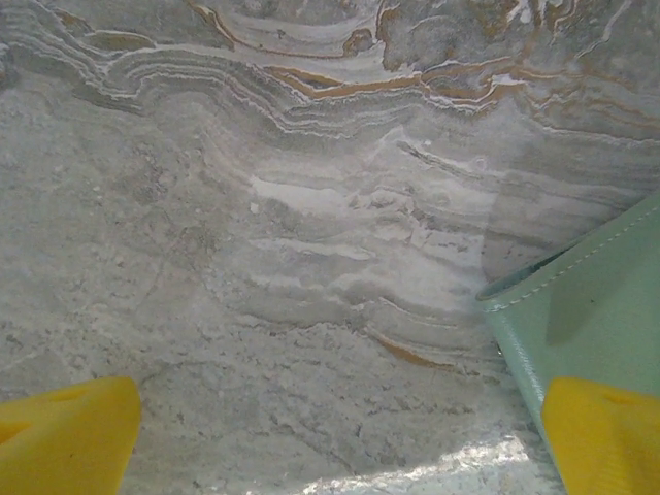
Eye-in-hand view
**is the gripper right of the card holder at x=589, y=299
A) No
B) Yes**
A) No

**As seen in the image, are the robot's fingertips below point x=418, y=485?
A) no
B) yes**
A) no

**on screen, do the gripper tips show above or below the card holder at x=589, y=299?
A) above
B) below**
B) below

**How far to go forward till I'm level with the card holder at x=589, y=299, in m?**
0.021 meters.

